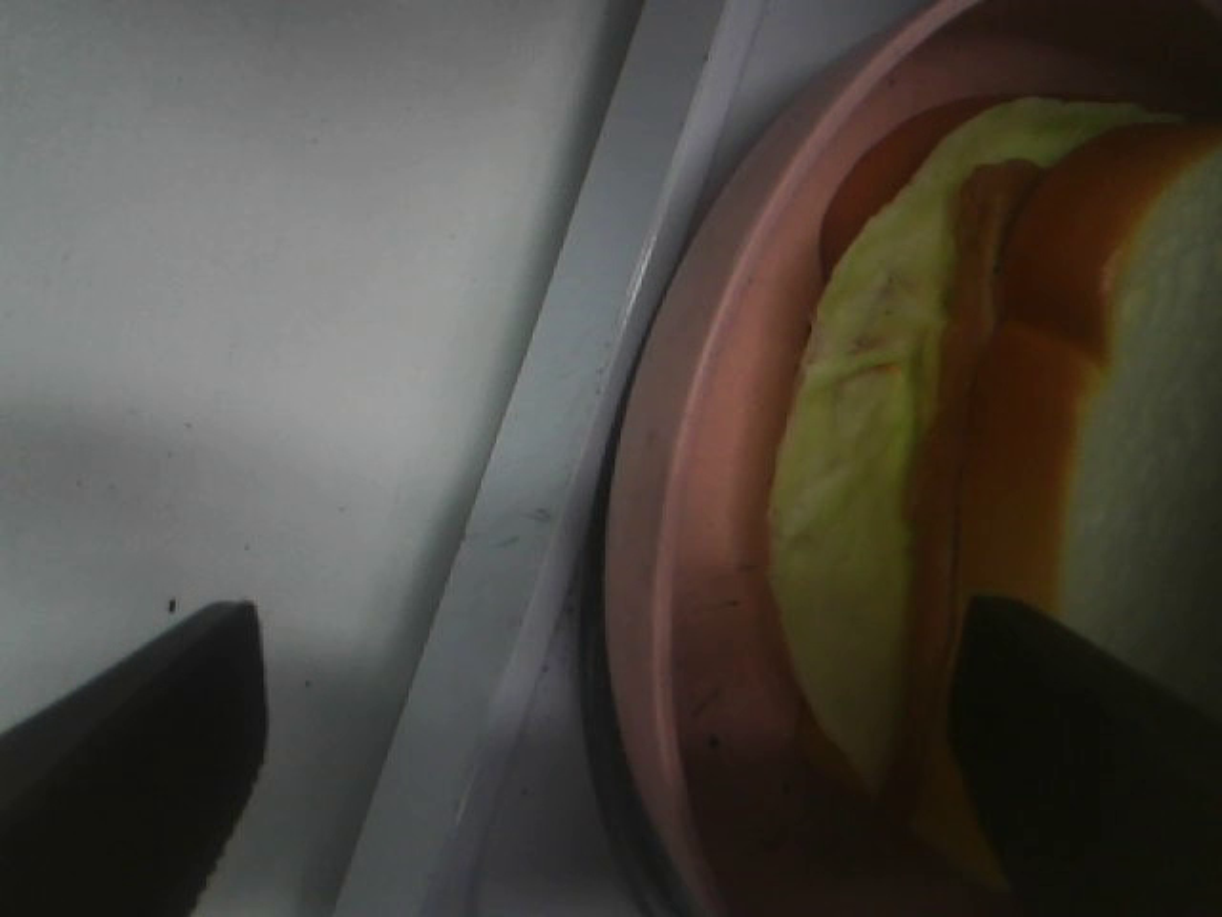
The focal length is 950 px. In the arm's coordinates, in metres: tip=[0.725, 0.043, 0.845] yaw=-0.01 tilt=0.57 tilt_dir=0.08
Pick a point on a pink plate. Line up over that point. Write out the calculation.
Pink plate: at (760, 835)
Spot straight below the gripper: (354, 452)
Gap right in the picture ~ 0.056 m
Gap up in the picture ~ -0.073 m
Picture right, in the arm's axes = (cos(yaw), sin(yaw)) = (cos(-0.01), sin(-0.01)) = (1.000, -0.010)
Picture up, in the arm's axes = (-sin(yaw), cos(yaw)) = (0.010, 1.000)
Move = gap right * picture right + gap up * picture up = 0.056 * (1.000, -0.010) + (-0.073) * (0.010, 1.000) = (0.055, -0.074) m
Goal = tip + move = (0.725, 0.043) + (0.055, -0.074) = (0.780, -0.031) m
Distance to move = sqrt(0.055**2 + (-0.074)**2) = 0.092 m
Lined up before the move (within 0.02 m)? 0.092 >= 0.02, so no
